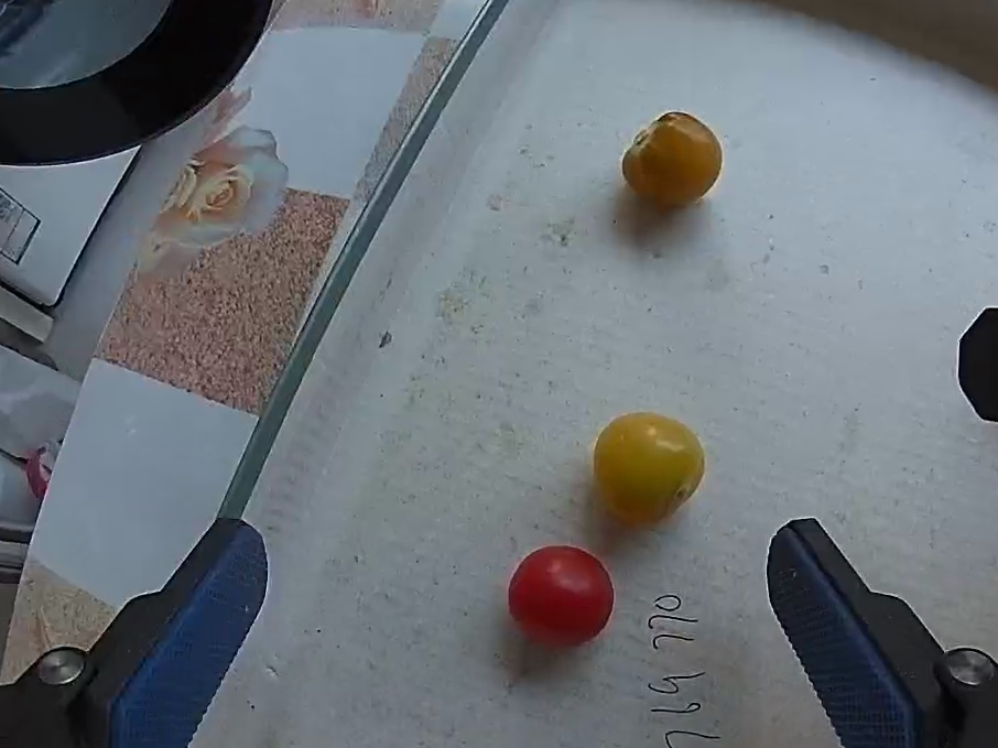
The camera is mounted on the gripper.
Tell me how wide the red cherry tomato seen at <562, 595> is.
about 2.0cm
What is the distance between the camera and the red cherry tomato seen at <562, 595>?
about 11.9cm
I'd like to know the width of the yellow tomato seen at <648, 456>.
about 2.2cm
